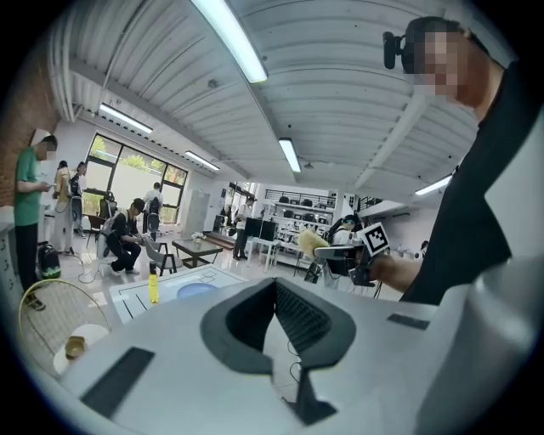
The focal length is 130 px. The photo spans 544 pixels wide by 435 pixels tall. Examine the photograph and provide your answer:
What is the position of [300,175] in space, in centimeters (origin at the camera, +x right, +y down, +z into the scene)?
(88.4, -135.3, 408.3)

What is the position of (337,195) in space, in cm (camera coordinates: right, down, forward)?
(207.8, -66.5, 388.1)

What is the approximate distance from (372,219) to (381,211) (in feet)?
5.71

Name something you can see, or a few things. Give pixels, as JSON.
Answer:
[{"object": "plate", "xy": [196, 290]}]

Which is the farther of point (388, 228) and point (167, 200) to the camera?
point (388, 228)

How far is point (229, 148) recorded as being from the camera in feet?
9.80

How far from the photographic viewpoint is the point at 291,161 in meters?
2.47

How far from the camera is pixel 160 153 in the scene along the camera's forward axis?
3015mm

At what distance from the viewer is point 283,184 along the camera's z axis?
4504 millimetres

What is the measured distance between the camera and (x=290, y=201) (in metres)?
3.93

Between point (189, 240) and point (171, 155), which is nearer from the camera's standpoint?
point (189, 240)

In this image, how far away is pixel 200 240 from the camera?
2.03m

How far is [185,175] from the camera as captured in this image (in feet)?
14.23

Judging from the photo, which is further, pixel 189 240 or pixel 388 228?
pixel 388 228

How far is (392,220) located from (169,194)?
984.8 centimetres

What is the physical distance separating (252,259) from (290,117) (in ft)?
11.63

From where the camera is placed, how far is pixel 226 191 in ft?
16.35

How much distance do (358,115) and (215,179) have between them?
16.442ft
